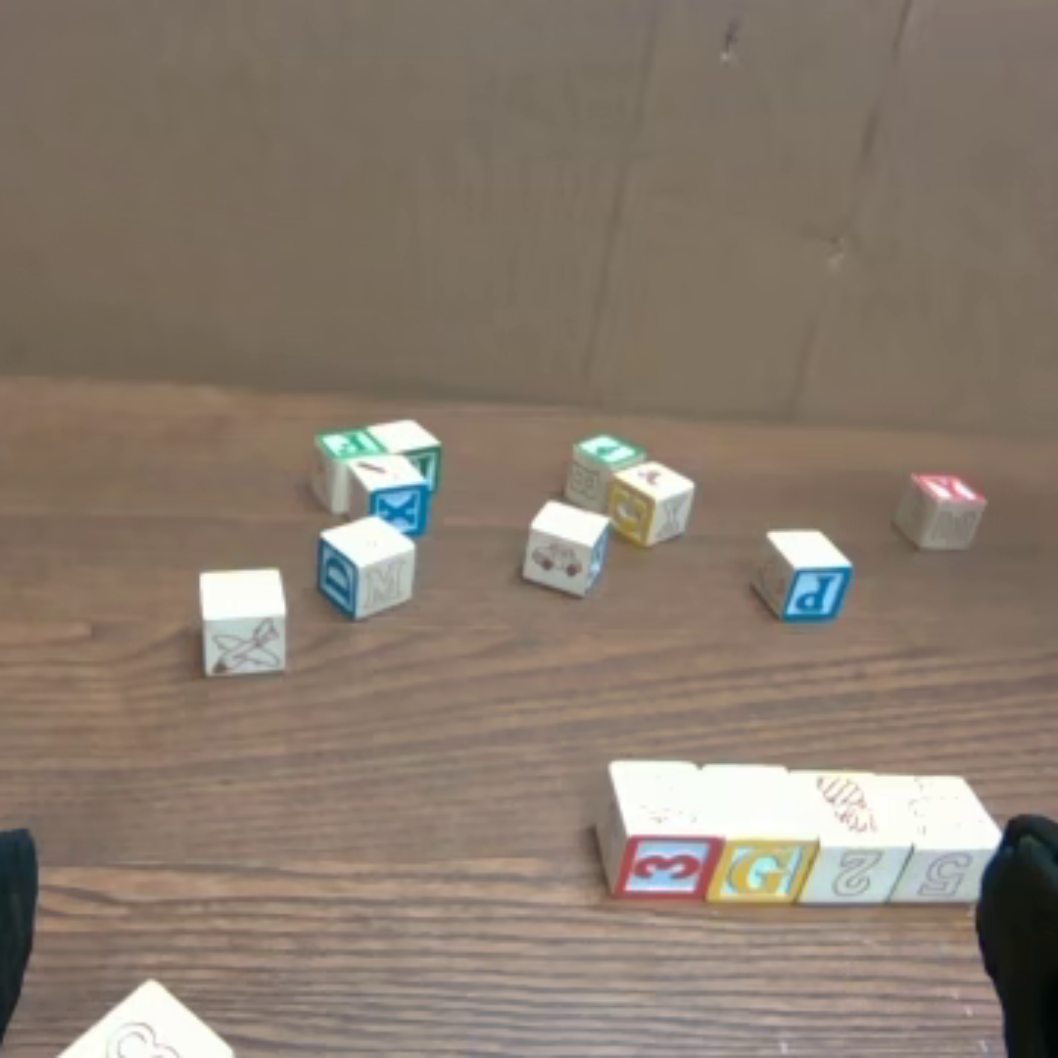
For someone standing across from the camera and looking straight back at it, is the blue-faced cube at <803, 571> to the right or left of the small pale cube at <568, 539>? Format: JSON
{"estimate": "left"}
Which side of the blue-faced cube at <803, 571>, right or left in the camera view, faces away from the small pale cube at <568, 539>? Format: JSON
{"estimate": "right"}
